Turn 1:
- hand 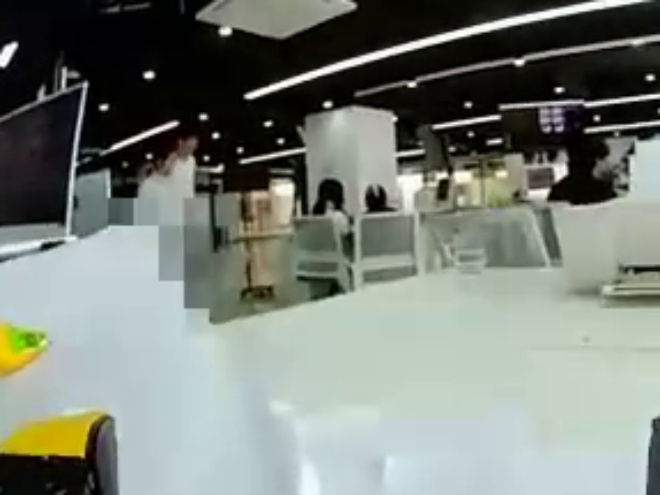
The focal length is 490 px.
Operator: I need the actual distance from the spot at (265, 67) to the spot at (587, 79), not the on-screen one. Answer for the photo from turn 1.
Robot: roughly 12.6 feet
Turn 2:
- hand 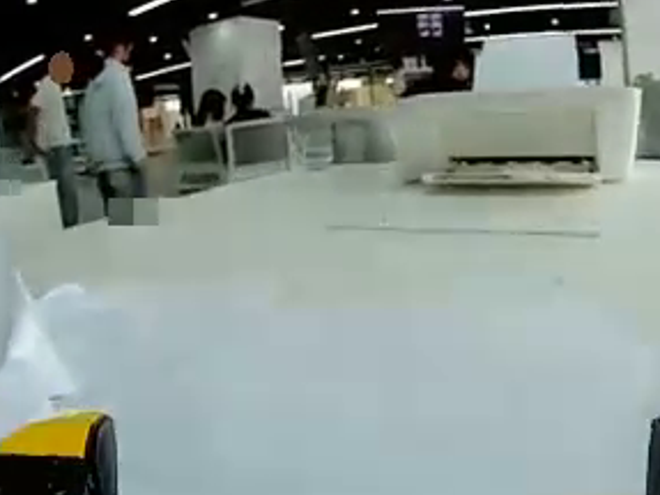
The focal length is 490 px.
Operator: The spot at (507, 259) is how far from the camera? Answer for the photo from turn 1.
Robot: roughly 3.8 feet
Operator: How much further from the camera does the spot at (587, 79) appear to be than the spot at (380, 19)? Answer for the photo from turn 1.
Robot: roughly 2.6 feet
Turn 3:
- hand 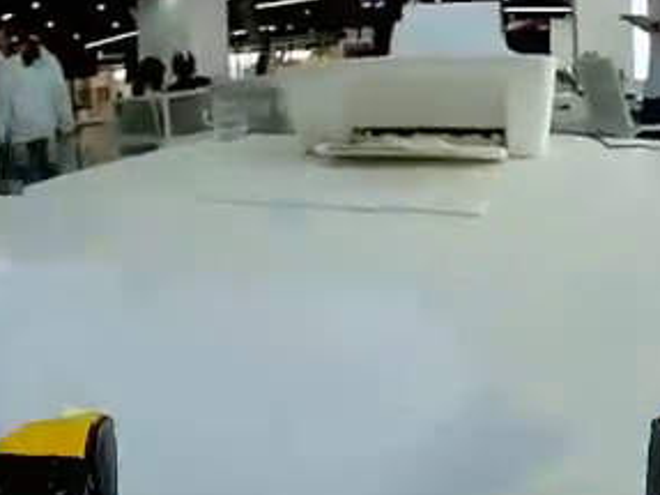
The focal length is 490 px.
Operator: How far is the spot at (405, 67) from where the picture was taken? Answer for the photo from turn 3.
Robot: roughly 2.2 feet
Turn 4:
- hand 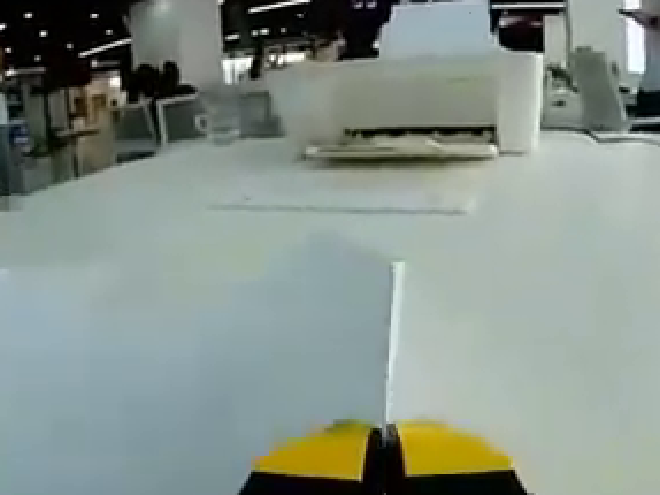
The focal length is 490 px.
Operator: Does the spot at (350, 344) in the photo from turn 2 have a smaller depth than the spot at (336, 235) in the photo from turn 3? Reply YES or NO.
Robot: YES
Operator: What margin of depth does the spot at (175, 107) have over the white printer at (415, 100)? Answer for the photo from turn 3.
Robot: roughly 7.2 feet
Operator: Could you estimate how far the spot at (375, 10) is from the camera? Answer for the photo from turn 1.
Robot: roughly 13.1 feet
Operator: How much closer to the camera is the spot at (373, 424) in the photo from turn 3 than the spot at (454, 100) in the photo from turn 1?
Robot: 16.9 feet
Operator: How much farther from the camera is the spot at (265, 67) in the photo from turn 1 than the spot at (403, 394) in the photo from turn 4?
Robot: 16.3 feet
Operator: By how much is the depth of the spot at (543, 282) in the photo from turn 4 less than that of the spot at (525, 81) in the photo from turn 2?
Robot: 2.1 feet
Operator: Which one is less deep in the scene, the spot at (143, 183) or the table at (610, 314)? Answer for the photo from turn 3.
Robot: the table at (610, 314)
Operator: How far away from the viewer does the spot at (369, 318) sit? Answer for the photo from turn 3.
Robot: roughly 0.8 feet
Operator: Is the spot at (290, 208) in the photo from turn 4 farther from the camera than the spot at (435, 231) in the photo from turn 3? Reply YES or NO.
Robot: YES
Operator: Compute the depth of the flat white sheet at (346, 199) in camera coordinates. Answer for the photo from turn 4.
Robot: roughly 1.6 feet
